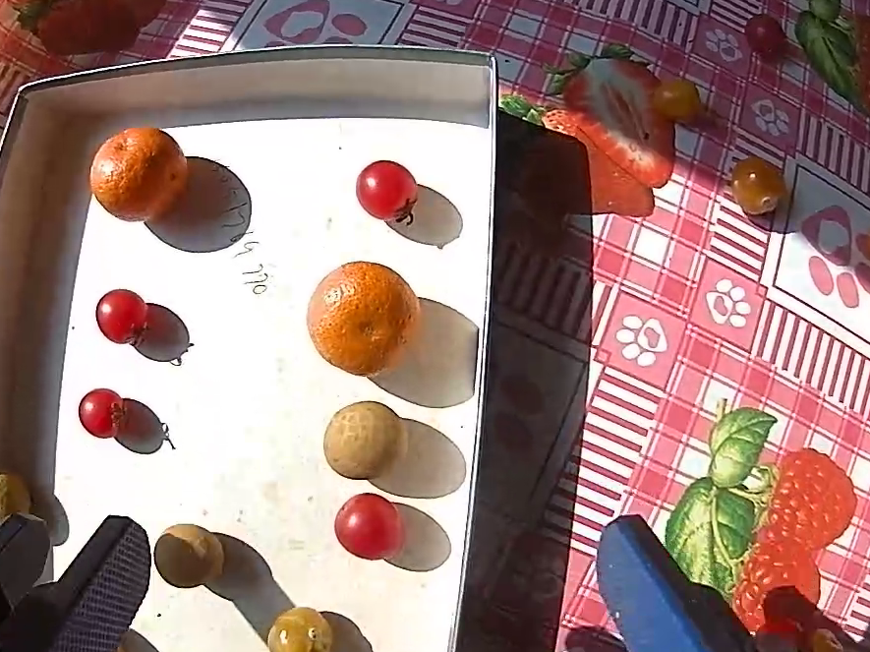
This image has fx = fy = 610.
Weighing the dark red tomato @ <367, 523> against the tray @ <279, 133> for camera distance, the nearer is the dark red tomato.
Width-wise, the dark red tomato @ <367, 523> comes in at 2.3 cm.
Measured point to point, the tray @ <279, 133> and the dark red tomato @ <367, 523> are 15.6 cm apart.
